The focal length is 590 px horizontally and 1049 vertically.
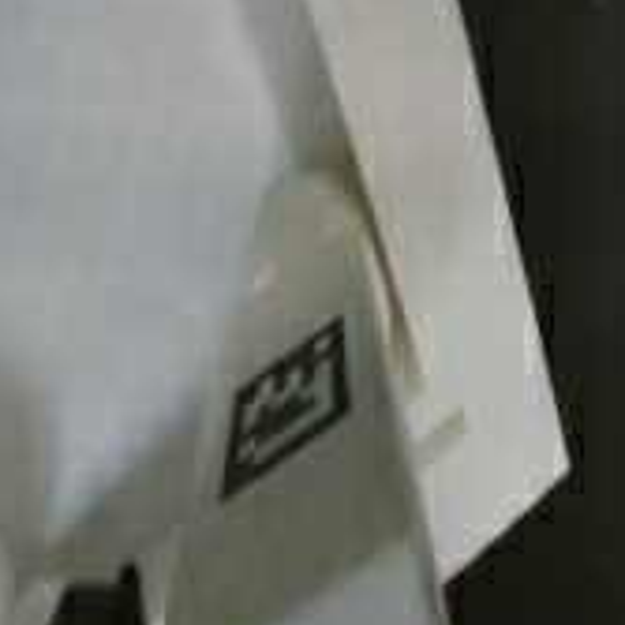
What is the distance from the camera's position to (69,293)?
154 mm

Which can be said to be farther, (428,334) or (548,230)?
(548,230)

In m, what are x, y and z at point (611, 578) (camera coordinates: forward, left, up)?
(0.186, -0.096, -0.048)

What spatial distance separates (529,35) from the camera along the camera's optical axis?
146 mm

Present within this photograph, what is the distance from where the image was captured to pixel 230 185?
149 millimetres

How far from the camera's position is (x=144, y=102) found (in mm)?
144

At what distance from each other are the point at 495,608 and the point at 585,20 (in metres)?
0.104

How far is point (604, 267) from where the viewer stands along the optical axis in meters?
0.161

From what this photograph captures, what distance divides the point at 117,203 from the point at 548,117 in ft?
0.361

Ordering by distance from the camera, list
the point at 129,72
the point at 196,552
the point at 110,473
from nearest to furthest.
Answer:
the point at 196,552, the point at 129,72, the point at 110,473

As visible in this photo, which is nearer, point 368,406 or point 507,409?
point 368,406

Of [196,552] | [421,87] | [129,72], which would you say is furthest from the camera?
[129,72]

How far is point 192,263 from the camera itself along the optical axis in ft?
0.503

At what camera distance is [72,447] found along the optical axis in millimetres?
164

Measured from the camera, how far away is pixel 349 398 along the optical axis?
0.082 metres

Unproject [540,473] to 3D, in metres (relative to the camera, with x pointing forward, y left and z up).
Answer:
(0.142, -0.056, -0.022)

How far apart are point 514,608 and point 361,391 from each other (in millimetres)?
129

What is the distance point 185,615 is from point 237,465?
1.7 centimetres

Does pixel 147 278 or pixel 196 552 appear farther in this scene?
pixel 147 278

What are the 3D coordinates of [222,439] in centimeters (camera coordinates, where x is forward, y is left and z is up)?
(9.3, 1.4, -1.1)

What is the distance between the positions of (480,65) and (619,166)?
43mm

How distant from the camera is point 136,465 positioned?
16.6cm

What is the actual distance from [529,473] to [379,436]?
3.21 inches
